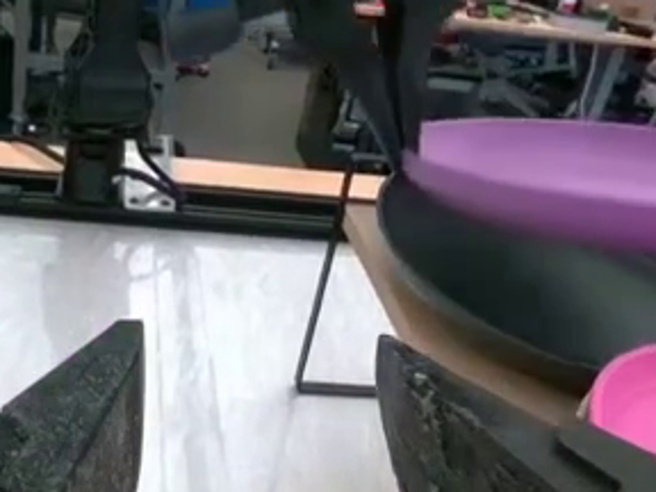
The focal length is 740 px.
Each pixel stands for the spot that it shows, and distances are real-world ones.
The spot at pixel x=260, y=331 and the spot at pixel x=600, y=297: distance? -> Roughly 249 mm.
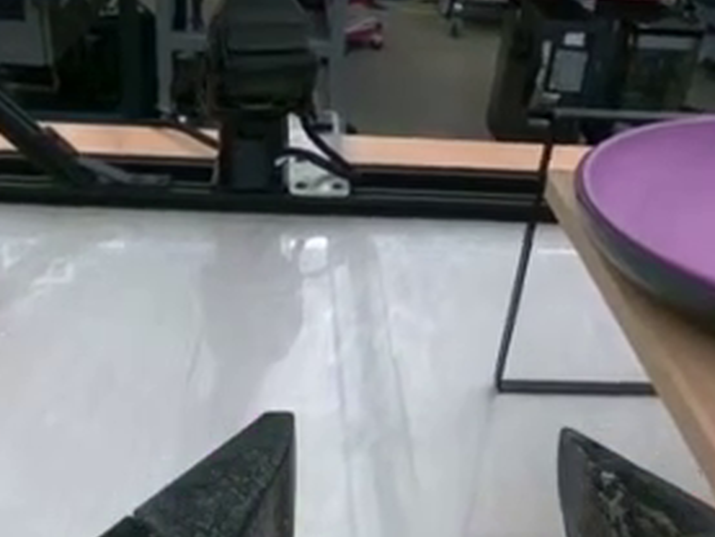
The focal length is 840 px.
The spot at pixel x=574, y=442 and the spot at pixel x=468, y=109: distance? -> Roughly 3235 mm.
